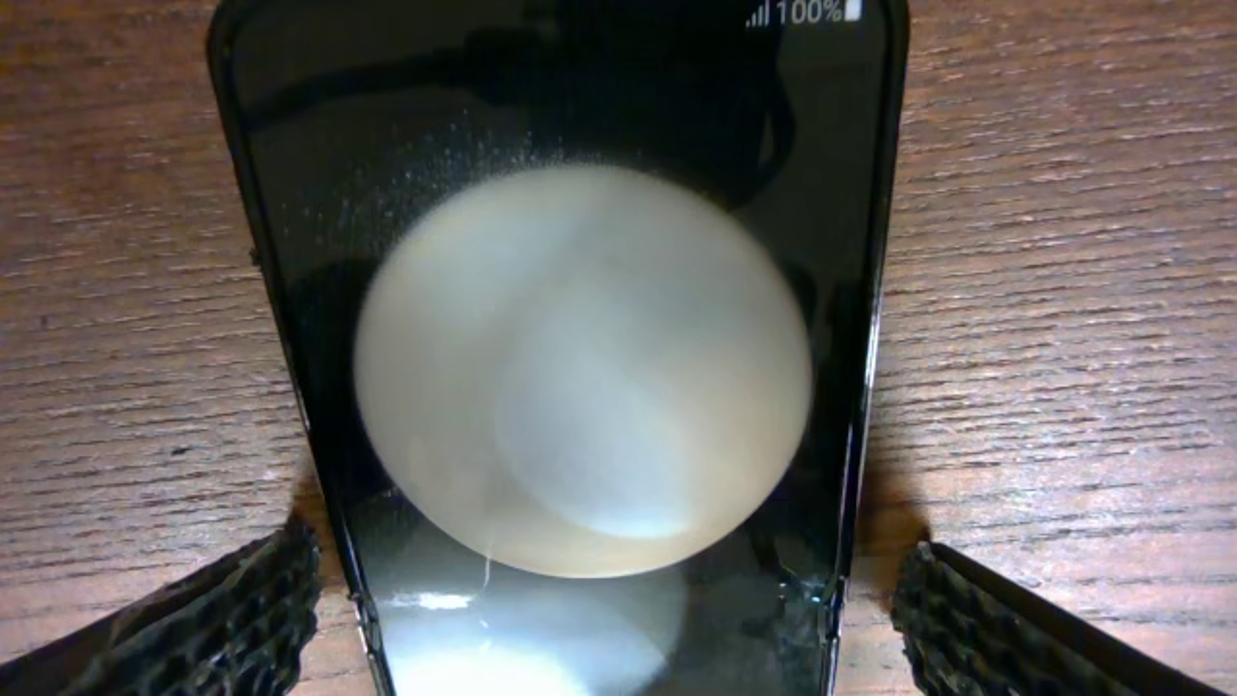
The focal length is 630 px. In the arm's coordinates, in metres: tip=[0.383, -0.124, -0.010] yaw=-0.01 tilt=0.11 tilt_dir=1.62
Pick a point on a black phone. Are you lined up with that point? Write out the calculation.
Black phone: pixel (397, 99)
Going straight down, the gripper lands at: (613, 571)
Gap right in the image: about -0.025 m
Gap up in the image: about 0.066 m
Image right, in the arm's axes = (cos(yaw), sin(yaw)) = (cos(-0.01), sin(-0.01)) = (1.000, -0.010)
Image up, in the arm's axes = (-sin(yaw), cos(yaw)) = (0.010, 1.000)
Move = gap right * image right + gap up * image up = -0.025 * (1.000, -0.010) + 0.066 * (0.010, 1.000) = (-0.024, 0.066) m
Goal = tip + move = (0.383, -0.124) + (-0.024, 0.066) = (0.359, -0.058) m
Distance to move = sqrt((-0.024)^2 + 0.066^2) = 0.070 m
Lined up (within 0.02 m)? 0.070 >= 0.02, so no
